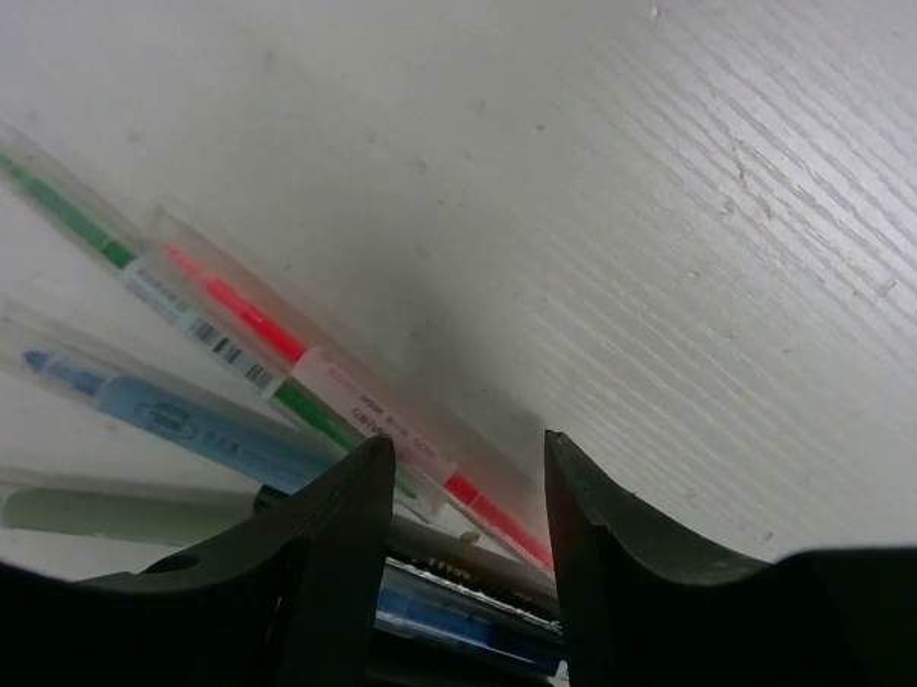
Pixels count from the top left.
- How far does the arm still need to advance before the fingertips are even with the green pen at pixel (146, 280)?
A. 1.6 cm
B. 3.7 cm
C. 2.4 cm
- B
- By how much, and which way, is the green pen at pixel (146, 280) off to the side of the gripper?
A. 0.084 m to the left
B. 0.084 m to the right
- A
